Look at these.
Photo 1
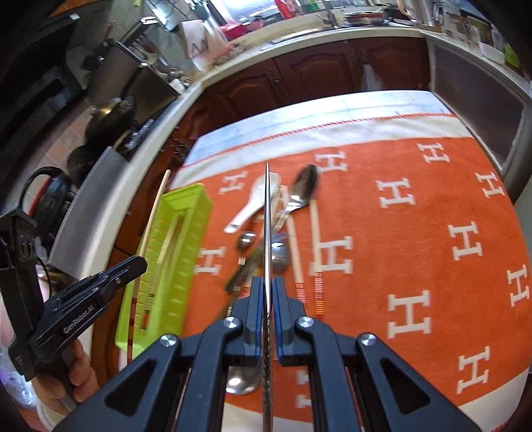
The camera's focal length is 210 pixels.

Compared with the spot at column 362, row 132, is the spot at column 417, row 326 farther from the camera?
no
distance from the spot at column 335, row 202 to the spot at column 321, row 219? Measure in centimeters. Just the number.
3.1
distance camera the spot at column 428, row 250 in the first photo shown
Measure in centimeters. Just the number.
16.9
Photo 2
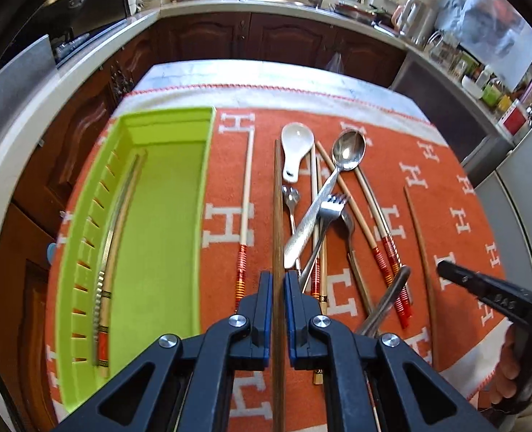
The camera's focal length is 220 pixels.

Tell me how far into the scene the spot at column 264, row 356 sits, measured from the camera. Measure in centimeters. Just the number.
6.2
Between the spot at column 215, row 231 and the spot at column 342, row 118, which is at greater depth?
spot at column 342, row 118
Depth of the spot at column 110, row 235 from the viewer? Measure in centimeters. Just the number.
17.2
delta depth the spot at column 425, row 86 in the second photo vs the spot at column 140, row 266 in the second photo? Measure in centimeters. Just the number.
47.7
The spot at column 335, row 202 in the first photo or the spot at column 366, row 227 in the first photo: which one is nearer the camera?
spot at column 366, row 227 in the first photo
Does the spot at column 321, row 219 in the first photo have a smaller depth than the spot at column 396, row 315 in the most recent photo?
no
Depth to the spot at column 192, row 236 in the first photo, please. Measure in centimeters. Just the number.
29.4
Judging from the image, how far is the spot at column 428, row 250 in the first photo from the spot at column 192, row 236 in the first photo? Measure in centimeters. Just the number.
31.3
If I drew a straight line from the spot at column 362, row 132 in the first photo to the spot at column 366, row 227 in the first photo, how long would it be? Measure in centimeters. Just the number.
18.4
